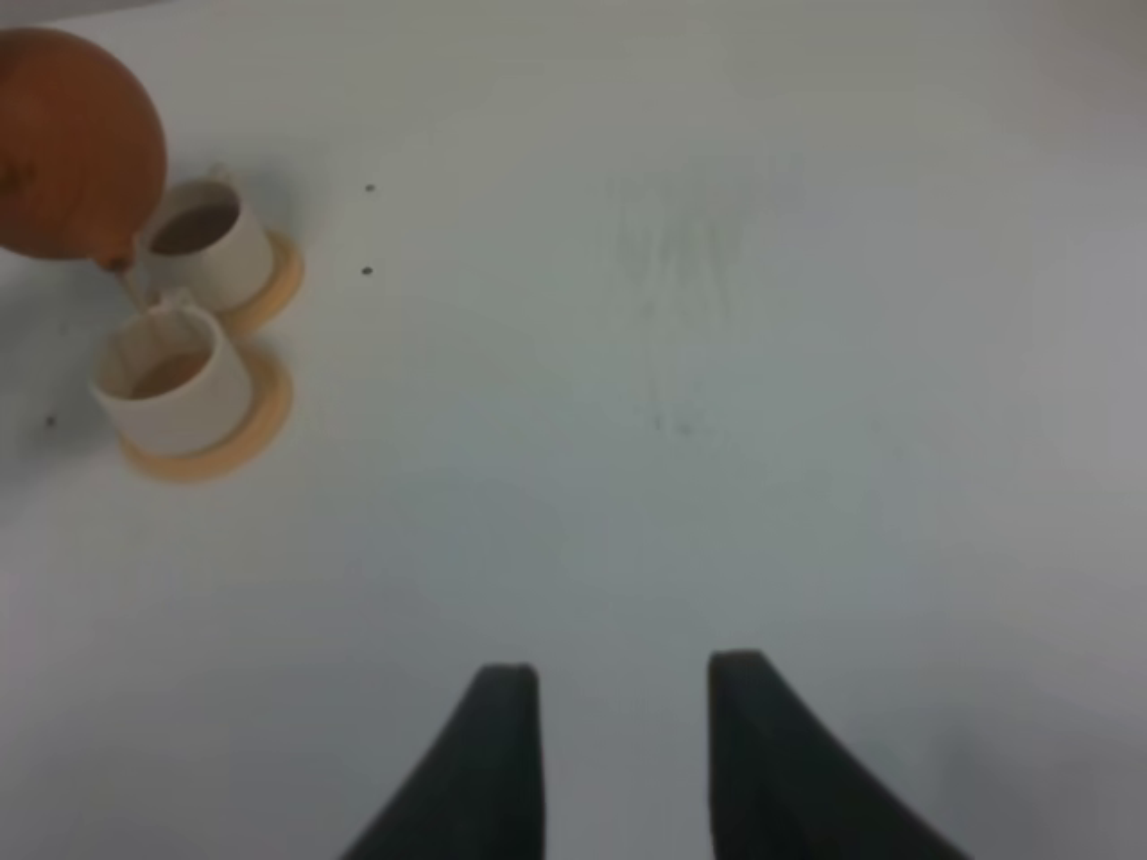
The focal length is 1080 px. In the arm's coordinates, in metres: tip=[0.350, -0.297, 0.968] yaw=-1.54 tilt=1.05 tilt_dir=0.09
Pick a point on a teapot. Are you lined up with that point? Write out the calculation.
Teapot: at (70, 144)
Spot straight below the gripper: below the image
Error right in the image ≈ -0.202 m
Error up in the image ≈ 0.286 m
Image right, in the arm's axes = (cos(yaw), sin(yaw)) = (cos(-1.54), sin(-1.54)) = (0.031, -1.000)
Image up, in the arm's axes = (-sin(yaw), cos(yaw)) = (1.000, 0.031)
Move = error right · image right + error up · image up = -0.202 · (0.031, -1.000) + 0.286 · (1.000, 0.031) = (0.280, 0.211) m
New position = tip + move = (0.350, -0.297) + (0.280, 0.211) = (0.630, -0.086) m
Distance to move = √(0.280² + 0.211²) = 0.351 m
Lined up (within 0.02 m)? 0.351 ≥ 0.02, so no
